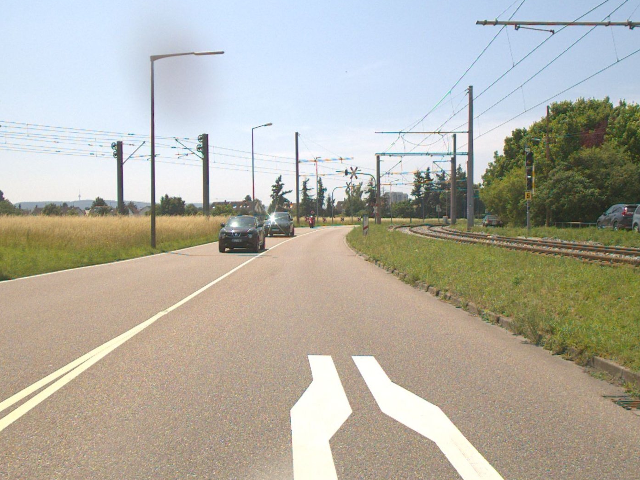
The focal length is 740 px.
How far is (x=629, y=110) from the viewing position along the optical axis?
6372 centimetres

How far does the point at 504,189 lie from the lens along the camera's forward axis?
73.7 m

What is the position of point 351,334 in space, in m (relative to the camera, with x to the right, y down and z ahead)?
(0.44, 1.25, 10.42)

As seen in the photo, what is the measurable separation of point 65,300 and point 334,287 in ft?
20.2

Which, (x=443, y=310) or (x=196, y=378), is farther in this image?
(x=443, y=310)

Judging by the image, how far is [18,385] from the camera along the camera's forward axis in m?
7.02

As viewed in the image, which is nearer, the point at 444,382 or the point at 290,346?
the point at 444,382

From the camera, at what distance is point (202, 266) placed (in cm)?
2442

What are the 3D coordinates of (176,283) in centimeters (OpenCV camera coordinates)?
(-349, 101, 1809)

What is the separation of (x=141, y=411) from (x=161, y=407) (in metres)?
0.20

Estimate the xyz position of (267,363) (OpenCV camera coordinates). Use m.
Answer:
(-0.57, 1.29, 8.18)

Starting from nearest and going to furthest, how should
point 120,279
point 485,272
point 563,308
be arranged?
point 563,308, point 485,272, point 120,279

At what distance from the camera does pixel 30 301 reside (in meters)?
13.9

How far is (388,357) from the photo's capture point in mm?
8698

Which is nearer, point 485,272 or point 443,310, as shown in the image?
point 443,310

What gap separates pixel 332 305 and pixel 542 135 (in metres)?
71.0

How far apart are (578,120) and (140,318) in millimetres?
73541

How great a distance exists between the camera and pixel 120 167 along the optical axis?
62575 mm

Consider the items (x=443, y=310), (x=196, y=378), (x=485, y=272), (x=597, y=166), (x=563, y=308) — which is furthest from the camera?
(x=597, y=166)

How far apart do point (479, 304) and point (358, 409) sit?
6897 mm

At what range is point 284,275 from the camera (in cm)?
2075

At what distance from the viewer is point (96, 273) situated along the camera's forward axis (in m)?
21.1

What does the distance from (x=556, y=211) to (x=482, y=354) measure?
59900mm
